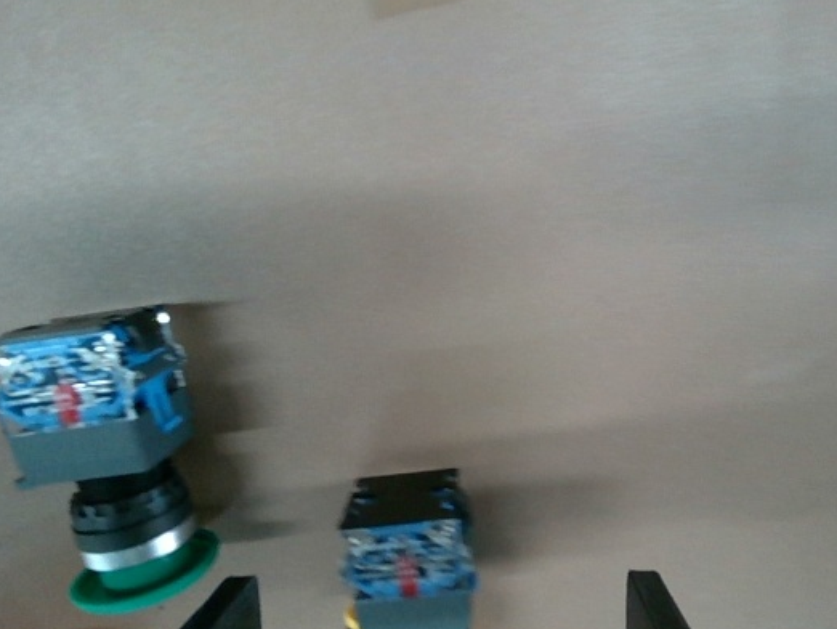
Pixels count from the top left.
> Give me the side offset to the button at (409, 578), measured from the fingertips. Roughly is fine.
left: 1 centimeter
